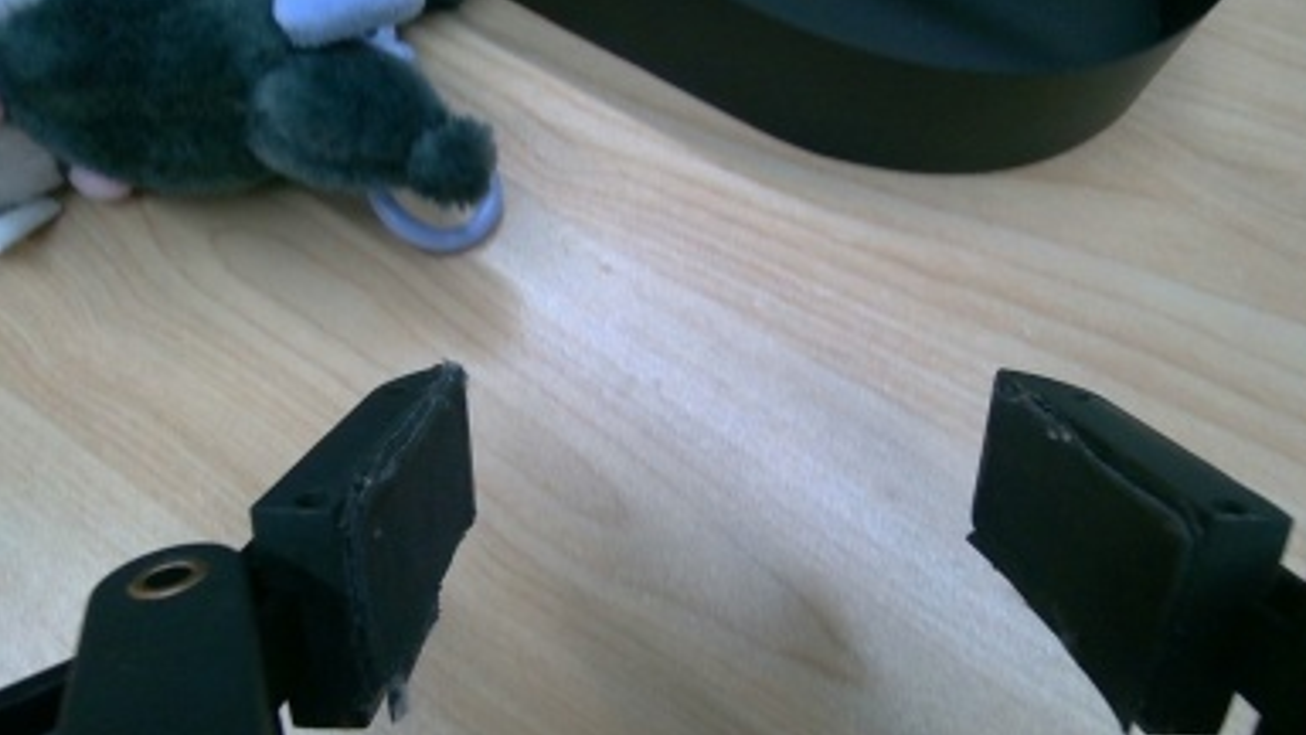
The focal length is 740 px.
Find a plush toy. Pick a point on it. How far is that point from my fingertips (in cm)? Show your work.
Where the fingertips would meet: pixel (720, 430), depth ≈ 11.2 cm
Plush toy: pixel (195, 86), depth ≈ 12.0 cm
Ahead = object depth − fingertip depth = 12.0 − 11.2 = 0.8 cm
Right of the fingertips ≈ -8.5 cm
Down from the fingertips ≈ -5.6 cm
Straight-line distance = √(ahead² + right² + down²) = √(0.8² + (-8.5)² + (-5.6)²) = 10.2 cm
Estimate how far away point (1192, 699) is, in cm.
6.8
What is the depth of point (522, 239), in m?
0.156
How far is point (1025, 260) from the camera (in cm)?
16.2
